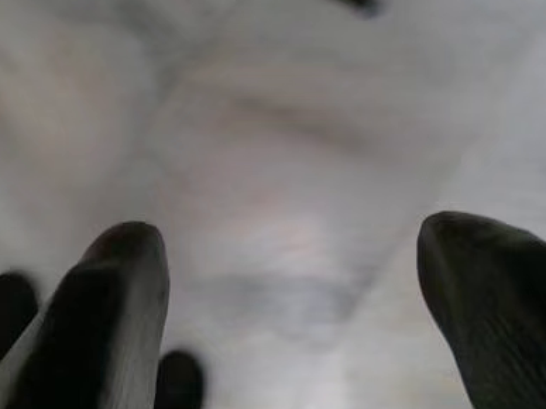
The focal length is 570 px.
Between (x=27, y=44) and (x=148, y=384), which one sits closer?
(x=148, y=384)

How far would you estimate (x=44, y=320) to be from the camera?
0.067 metres

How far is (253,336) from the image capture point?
65.2 cm

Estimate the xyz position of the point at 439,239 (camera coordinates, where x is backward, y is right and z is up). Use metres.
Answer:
(-0.097, 0.027, -0.006)

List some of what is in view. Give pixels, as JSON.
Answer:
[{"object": "pale tiled floor", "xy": [250, 145]}]

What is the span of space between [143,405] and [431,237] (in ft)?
0.182

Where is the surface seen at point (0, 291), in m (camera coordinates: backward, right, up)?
(-0.615, -0.302, -0.097)

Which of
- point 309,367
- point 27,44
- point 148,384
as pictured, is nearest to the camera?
point 148,384

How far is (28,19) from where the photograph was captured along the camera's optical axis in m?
0.738

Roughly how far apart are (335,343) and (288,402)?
0.084 m

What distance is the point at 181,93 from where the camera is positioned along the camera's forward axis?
2.260ft

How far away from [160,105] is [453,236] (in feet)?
2.060

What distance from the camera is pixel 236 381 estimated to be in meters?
0.645

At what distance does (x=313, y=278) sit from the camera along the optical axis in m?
0.665

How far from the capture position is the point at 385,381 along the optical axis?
657 millimetres

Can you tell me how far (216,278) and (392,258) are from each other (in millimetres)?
206

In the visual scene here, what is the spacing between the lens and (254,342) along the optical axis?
65.1 cm

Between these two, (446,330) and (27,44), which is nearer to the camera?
(446,330)
